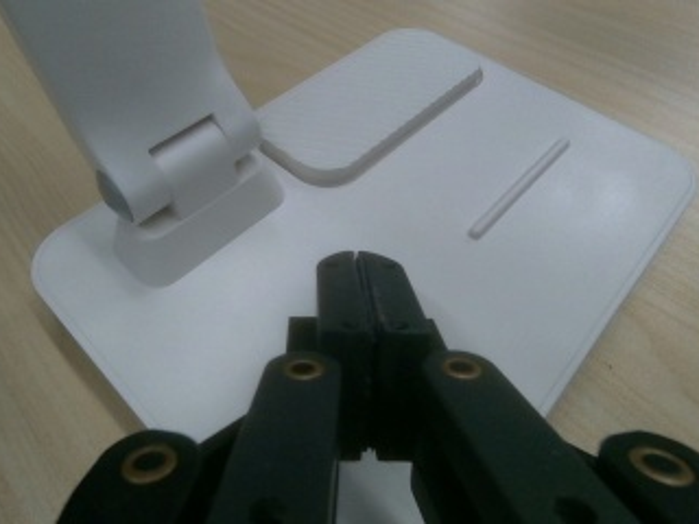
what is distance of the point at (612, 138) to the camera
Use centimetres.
16.1 cm.

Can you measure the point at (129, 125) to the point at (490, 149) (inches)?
4.2 in.

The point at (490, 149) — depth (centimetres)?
15.3 cm.

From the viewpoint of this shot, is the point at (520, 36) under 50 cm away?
Yes.

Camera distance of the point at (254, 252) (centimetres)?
12.3 cm.

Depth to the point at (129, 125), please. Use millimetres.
95 mm.

